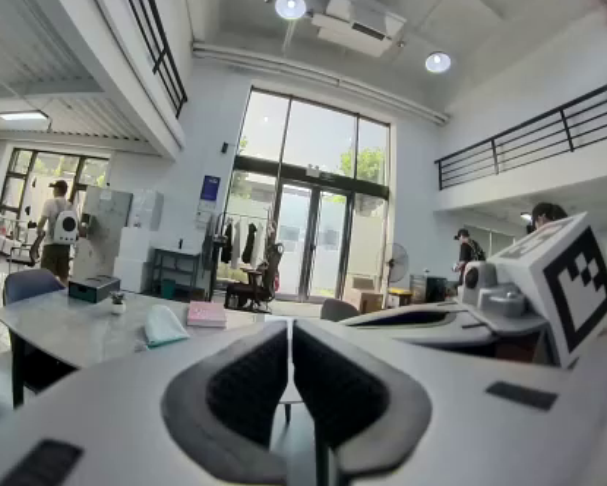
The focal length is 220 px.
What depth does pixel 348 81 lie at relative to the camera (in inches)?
151.07

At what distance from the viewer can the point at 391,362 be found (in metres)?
0.070

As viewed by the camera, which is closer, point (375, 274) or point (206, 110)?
point (206, 110)

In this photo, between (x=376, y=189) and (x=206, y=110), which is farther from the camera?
(x=376, y=189)

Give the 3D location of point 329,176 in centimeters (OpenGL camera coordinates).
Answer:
(55.9, 137.3, -440.1)

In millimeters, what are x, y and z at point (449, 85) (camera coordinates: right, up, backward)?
(3720, 3735, -4074)

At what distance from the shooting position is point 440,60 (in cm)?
302.8

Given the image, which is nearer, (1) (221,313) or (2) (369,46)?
(1) (221,313)

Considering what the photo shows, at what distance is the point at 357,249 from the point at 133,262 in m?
4.052

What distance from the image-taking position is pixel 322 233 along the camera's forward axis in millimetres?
4409

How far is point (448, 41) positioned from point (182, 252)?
6.563 meters

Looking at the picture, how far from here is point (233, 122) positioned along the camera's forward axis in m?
3.679

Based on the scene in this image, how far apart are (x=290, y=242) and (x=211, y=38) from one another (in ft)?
15.010

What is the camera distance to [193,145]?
3.490 meters

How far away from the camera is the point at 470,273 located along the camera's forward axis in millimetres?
153

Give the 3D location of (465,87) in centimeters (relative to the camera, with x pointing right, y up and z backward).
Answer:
(391.2, 348.7, -374.9)

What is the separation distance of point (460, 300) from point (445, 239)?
546.3cm

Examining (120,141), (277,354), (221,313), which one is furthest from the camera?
(120,141)

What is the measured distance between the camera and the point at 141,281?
2.878 metres

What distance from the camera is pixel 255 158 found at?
3.981 meters

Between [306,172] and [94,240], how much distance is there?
4.055 meters

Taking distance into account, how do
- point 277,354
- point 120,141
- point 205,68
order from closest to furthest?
1. point 277,354
2. point 120,141
3. point 205,68

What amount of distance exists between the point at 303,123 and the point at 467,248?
4.110m
